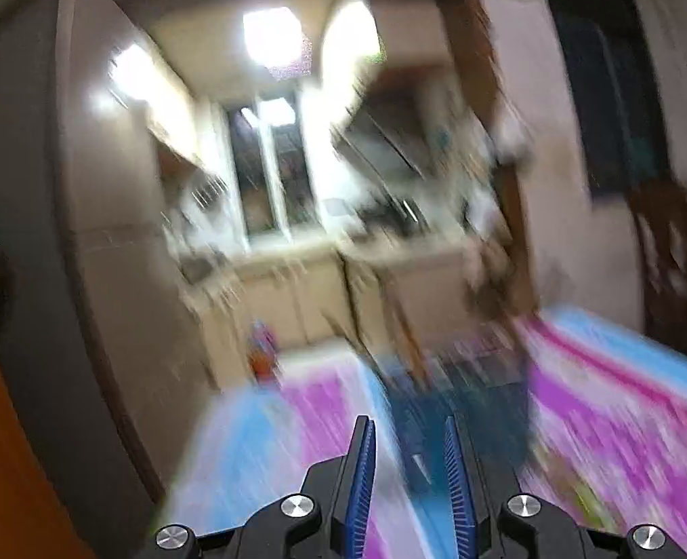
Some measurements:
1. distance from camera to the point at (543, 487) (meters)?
About 0.352 meters.
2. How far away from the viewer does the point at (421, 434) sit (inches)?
About 14.4 inches from the camera.
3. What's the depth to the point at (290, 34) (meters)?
It's roughly 2.543 meters from the lens.
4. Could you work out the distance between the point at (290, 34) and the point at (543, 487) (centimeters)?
approx 297.4 centimeters
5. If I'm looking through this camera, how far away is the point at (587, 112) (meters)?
Around 1.626 meters.
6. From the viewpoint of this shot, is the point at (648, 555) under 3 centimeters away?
no
